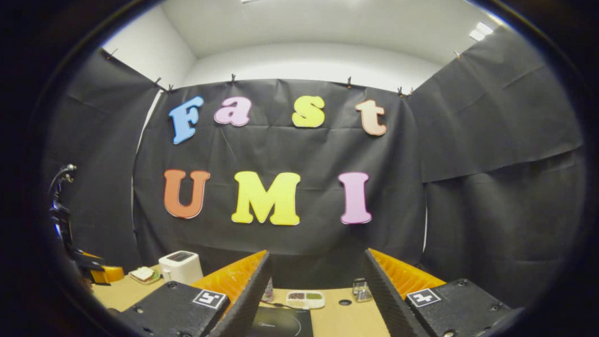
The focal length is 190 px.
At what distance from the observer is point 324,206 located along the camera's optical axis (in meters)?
0.935

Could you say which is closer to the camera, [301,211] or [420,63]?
[301,211]

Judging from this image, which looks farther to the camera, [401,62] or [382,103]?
[401,62]

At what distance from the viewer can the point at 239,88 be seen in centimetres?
115.1

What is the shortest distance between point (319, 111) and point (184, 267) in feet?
4.001

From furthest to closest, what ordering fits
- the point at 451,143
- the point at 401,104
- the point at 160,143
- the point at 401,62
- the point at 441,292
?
the point at 401,62
the point at 401,104
the point at 160,143
the point at 451,143
the point at 441,292

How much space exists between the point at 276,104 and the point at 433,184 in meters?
1.095

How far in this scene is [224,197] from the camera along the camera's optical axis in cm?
93.6

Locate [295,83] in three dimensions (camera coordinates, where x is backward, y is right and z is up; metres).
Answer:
(-1.172, -0.038, 0.691)

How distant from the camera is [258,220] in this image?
0.926 m

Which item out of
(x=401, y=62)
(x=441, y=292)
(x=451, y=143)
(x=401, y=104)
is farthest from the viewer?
(x=401, y=62)

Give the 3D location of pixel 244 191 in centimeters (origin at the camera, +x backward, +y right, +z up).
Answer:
(-95.9, -30.3, -13.7)

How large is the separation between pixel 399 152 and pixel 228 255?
1213 millimetres

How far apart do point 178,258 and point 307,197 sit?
2.504 ft

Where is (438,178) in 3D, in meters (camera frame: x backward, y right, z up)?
(-0.777, 0.743, -0.048)

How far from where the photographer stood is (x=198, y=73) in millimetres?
1461

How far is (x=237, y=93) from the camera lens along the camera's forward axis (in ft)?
3.714

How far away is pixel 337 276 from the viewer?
32.28 inches

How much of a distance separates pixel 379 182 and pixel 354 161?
0.199 m

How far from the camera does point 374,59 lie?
5.175 ft

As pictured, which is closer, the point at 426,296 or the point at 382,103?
the point at 426,296

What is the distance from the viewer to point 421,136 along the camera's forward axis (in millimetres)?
953

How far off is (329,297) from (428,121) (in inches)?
48.18
